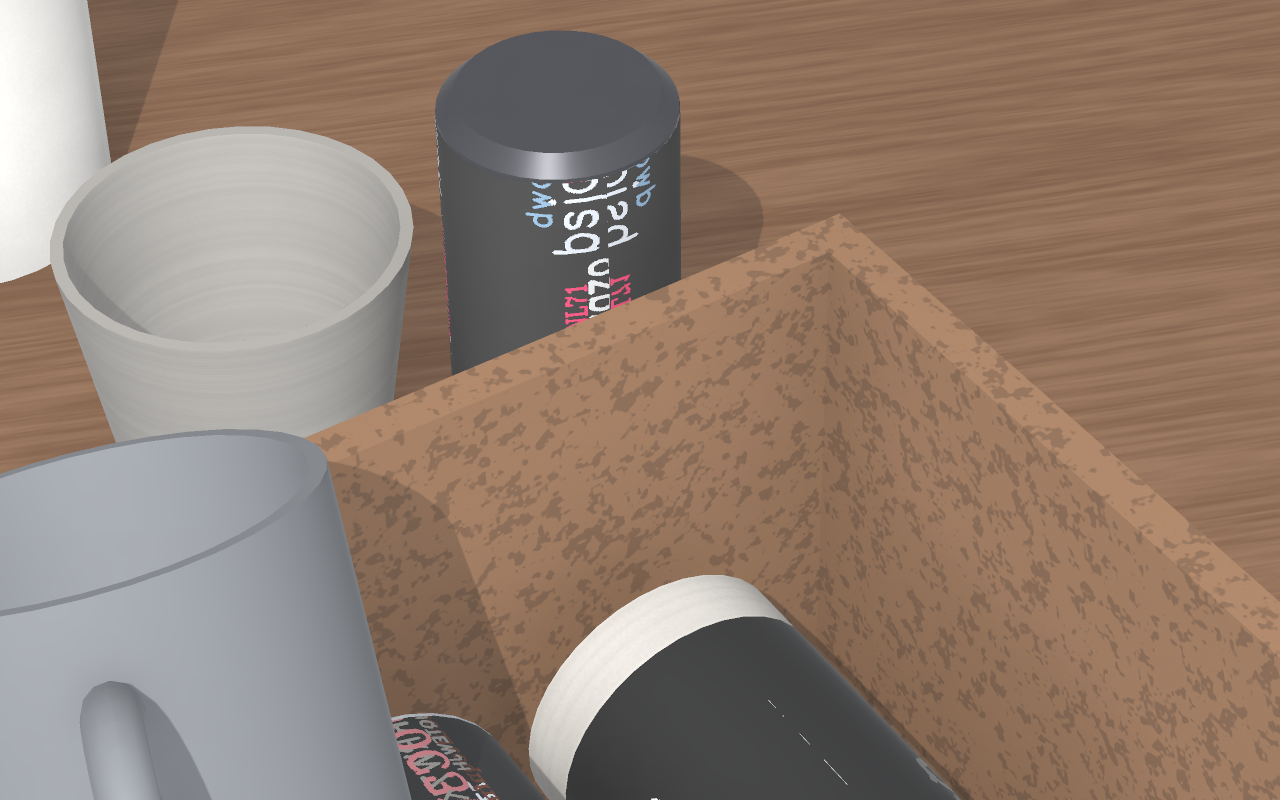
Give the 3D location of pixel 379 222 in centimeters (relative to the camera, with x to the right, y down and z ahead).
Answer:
(-6.1, -4.2, 77.5)

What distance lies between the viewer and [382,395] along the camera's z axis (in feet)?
2.519

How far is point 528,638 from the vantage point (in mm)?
706

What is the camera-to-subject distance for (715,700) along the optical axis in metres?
0.667

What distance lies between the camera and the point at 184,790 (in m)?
0.524

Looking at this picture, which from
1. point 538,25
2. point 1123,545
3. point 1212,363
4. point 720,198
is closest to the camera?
point 1123,545

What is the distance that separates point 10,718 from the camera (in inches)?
20.39

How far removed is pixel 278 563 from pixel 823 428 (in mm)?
216

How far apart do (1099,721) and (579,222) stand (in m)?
0.151

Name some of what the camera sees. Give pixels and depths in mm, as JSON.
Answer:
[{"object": "cup", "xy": [235, 276], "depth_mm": 804}]

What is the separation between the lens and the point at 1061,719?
678 millimetres

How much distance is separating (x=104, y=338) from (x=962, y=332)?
19.6 centimetres

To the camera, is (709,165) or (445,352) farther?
(709,165)

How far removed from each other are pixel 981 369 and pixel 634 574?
98mm

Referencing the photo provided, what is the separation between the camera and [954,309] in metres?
0.862

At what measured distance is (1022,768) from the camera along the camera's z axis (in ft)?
2.300

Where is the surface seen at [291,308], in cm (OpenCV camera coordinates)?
(-8.5, -2.2, 80.8)

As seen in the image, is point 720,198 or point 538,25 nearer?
point 720,198
